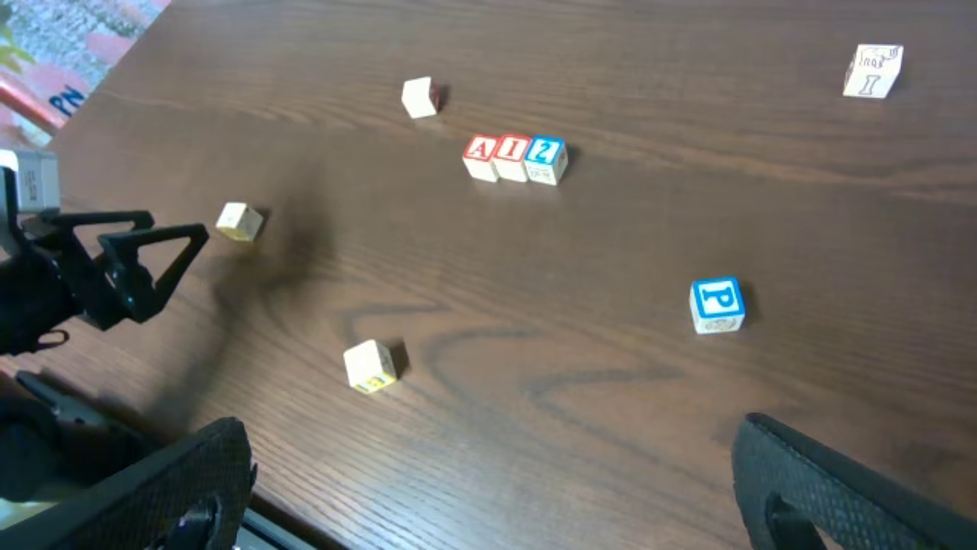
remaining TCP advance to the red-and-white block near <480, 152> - 40.2 cm
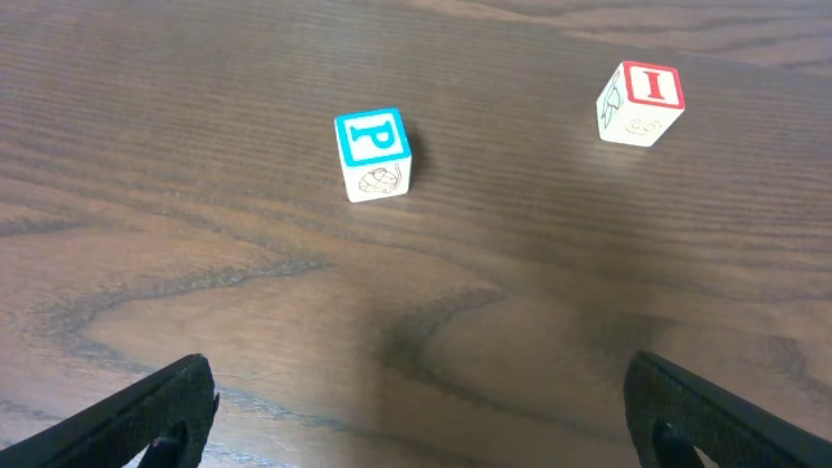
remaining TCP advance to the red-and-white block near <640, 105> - 14.3 cm
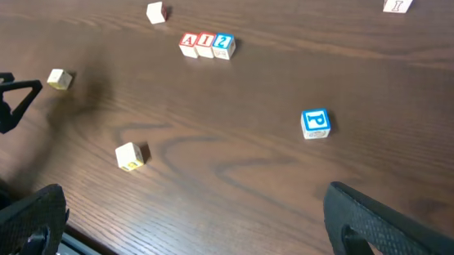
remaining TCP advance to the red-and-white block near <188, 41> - 40.3 cm
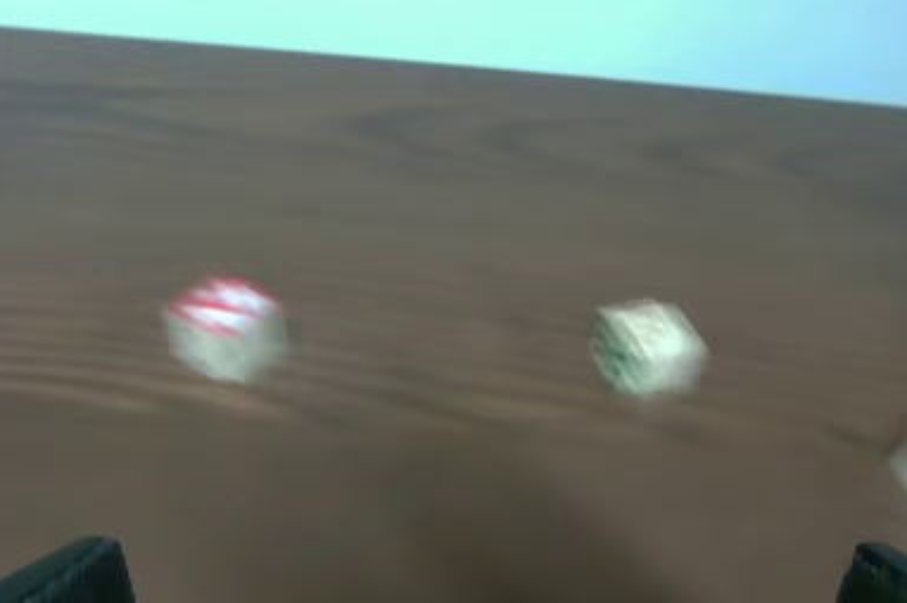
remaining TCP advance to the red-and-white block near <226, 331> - 21.7 cm
